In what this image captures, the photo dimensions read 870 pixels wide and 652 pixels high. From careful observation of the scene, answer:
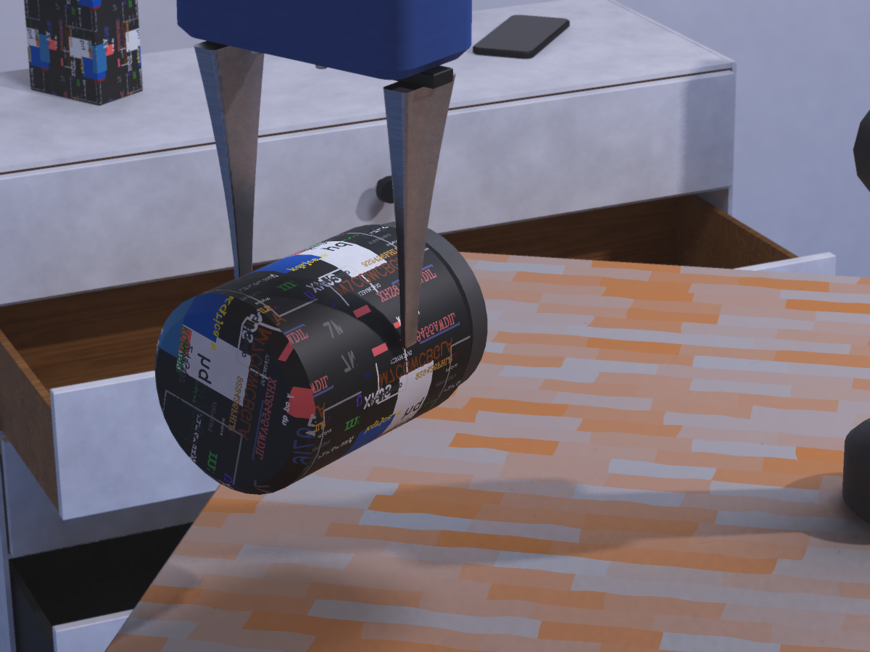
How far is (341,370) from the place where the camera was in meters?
1.063

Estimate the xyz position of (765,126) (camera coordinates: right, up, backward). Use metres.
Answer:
(0.445, 0.268, -3.496)

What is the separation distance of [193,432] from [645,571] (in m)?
0.237

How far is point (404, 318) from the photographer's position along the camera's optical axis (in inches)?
42.60

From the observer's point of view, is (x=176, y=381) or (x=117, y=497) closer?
(x=176, y=381)

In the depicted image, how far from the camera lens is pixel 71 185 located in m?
2.430

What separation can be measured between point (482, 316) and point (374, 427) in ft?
0.265

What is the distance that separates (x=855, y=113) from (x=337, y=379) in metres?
2.580

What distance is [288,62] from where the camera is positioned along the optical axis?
8.914ft

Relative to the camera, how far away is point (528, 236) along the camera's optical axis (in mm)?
2768

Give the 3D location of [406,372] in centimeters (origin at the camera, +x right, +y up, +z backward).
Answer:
(-1.2, -1.9, -109.7)

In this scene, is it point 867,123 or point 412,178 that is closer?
point 412,178

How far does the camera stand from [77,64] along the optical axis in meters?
2.583

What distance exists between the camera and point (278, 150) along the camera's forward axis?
2.504m

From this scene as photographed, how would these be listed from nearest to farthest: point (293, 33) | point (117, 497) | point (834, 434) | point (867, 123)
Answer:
point (293, 33), point (867, 123), point (834, 434), point (117, 497)

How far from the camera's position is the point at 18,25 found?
3.028m

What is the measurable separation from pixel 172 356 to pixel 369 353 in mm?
82
